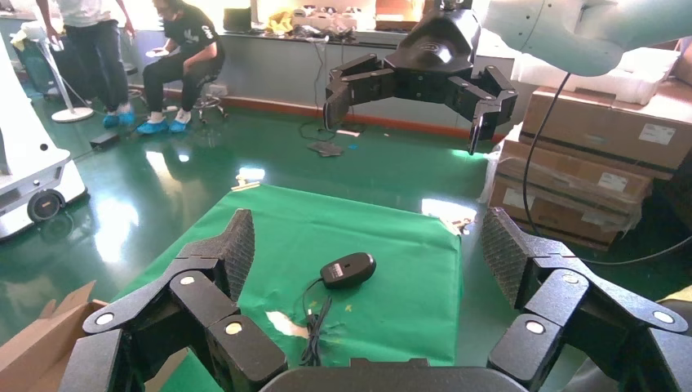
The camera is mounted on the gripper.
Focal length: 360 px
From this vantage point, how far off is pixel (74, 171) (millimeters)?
About 2483 mm
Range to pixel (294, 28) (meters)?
About 3.511 m
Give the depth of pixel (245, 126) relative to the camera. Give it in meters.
About 3.758 m
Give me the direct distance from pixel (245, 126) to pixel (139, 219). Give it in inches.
About 66.5 in
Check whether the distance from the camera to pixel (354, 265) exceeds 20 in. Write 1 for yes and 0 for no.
1
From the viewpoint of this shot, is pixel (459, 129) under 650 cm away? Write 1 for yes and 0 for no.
1
